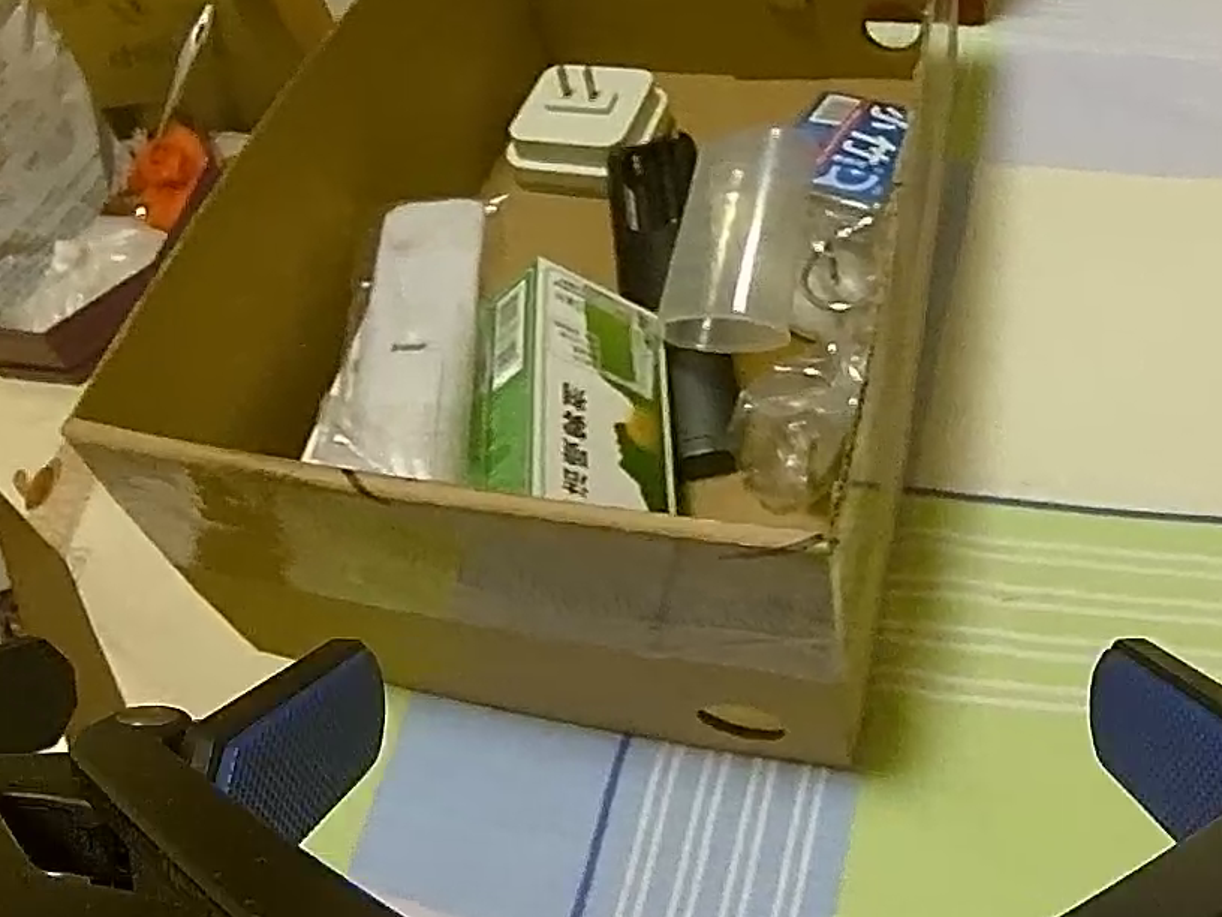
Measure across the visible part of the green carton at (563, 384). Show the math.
True span ≈ 6.3 cm
Edge pixels: (478, 376), (666, 394)
Apparent span = √((666 - 478)² + (394 - 376)²) = 189 px
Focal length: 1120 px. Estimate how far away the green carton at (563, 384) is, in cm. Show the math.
Distance = focal length · true span / apparent span = 1120 · 6.3 / 189 = 37.3 cm
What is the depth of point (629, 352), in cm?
37.4
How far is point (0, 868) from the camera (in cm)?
5.9
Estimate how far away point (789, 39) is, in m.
0.504
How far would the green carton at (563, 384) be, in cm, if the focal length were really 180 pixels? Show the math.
Distance = focal length · true span / apparent span = 180 · 6.3 / 189 = 6.0 cm
